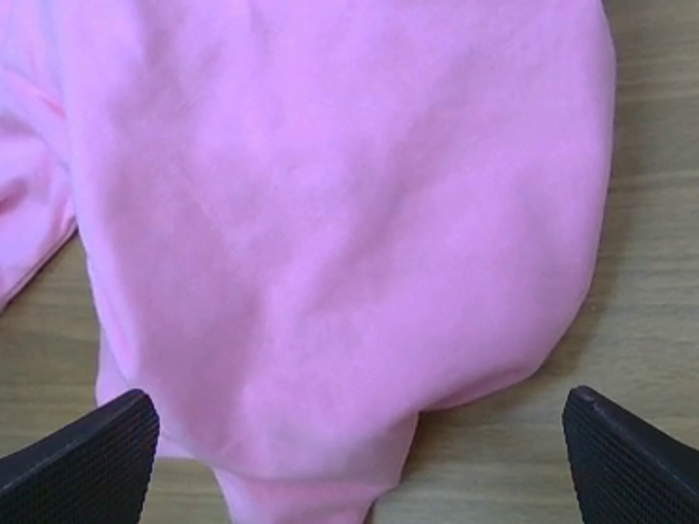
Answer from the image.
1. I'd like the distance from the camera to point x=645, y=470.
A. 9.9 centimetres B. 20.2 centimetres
A
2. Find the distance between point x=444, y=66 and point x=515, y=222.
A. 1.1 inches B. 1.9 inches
B
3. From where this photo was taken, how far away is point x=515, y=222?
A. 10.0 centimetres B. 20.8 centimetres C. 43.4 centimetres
B
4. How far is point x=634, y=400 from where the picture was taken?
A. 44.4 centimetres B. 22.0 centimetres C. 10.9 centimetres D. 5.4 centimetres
B
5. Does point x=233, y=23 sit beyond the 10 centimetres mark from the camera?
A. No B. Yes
B
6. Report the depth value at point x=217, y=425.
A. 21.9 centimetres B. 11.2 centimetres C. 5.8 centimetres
A
